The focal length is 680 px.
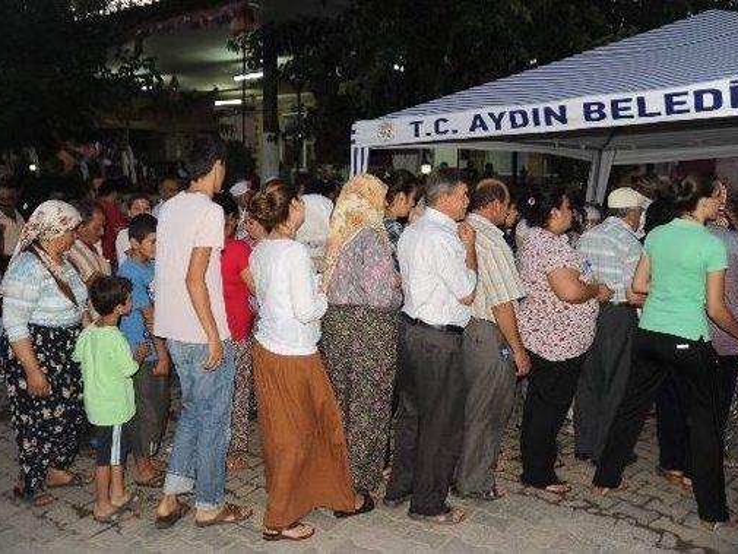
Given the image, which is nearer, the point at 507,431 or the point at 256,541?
the point at 256,541

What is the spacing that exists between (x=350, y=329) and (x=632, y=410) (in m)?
1.77

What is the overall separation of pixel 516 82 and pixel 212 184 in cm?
341

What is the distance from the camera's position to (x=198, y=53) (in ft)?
50.4

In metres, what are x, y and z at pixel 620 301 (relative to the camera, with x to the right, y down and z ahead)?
(1.73, 0.17, 4.68)

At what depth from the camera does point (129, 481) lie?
4.52m

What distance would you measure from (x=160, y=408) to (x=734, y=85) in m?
4.05

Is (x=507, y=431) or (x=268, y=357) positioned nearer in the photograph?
(x=268, y=357)

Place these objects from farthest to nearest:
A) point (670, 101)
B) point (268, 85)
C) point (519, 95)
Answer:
point (268, 85), point (519, 95), point (670, 101)

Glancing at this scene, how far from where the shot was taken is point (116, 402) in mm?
3818

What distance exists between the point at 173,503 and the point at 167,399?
2.69ft

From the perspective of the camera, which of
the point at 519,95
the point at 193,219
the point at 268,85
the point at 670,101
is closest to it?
the point at 193,219

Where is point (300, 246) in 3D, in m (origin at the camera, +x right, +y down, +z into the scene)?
(-0.35, -0.16, 3.51)

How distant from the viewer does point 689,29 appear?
6376 millimetres

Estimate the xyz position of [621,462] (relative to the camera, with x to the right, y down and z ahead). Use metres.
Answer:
(1.57, 1.16, 4.25)

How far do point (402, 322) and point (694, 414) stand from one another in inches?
67.3

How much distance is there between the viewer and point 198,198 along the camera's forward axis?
351cm

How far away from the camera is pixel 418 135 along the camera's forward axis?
18.5 ft

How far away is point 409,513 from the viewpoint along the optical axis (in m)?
3.98

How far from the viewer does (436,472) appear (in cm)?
391

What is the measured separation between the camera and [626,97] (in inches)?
176

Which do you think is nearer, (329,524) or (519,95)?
(329,524)

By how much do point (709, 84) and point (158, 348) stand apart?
3.70 m
